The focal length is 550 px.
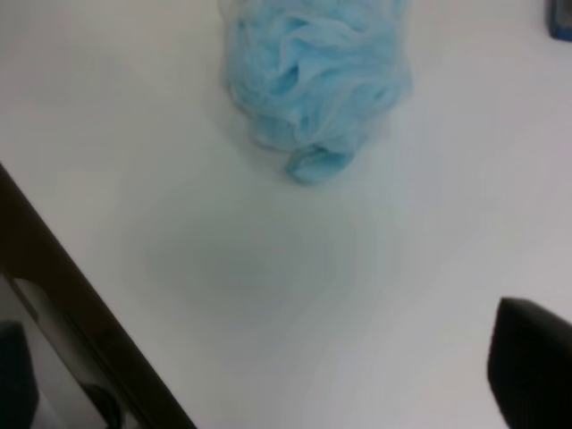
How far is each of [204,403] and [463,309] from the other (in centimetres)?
17.2

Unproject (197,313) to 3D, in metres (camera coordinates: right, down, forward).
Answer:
(-0.061, 0.057, 0.357)

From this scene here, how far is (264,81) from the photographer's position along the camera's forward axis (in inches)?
14.94

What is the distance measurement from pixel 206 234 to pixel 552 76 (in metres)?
0.286

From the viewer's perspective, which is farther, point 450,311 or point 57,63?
point 57,63

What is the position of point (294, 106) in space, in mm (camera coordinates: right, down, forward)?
(2, -82, 378)

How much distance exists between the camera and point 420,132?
1.320ft

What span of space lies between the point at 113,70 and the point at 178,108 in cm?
6.6

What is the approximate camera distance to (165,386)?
340 millimetres

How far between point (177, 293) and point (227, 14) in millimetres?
237

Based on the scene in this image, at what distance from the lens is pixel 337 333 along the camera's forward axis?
348 mm

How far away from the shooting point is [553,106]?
16.11 inches

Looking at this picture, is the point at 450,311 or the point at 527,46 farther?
the point at 527,46

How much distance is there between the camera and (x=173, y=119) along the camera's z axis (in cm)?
41.6

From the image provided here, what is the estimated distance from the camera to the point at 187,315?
356mm

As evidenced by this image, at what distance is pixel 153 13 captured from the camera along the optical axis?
457 mm

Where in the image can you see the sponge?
[314,80]

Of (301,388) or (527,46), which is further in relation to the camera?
(527,46)
